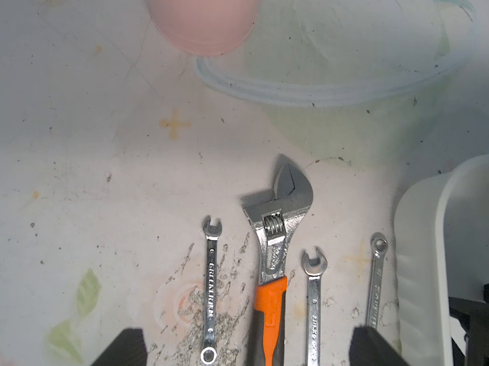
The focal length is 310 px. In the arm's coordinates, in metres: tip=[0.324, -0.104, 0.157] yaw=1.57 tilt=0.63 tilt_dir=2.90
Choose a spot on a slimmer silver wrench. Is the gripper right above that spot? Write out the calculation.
Slimmer silver wrench: at (212, 231)
Going straight down, the gripper lands at: (214, 255)
Gap right in the picture ≈ -0.002 m
Gap up in the picture ≈ 0.017 m
Picture right, in the arm's axes = (cos(yaw), sin(yaw)) = (cos(1.57), sin(1.57)) = (0.001, 1.000)
Picture up, in the arm's axes = (-sin(yaw), cos(yaw)) = (-1.000, 0.001)
Move = gap right × picture right + gap up × picture up = -0.002 × (0.001, 1.000) + 0.017 × (-1.000, 0.001) = (-0.017, -0.002) m
Target = tip + move = (0.324, -0.104) + (-0.017, -0.002) = (0.307, -0.106) m
Distance to move = √((-0.017)² + (-0.002)²) = 0.017 m
Lined up (within 0.02 m)? 0.017 < 0.02, so yes
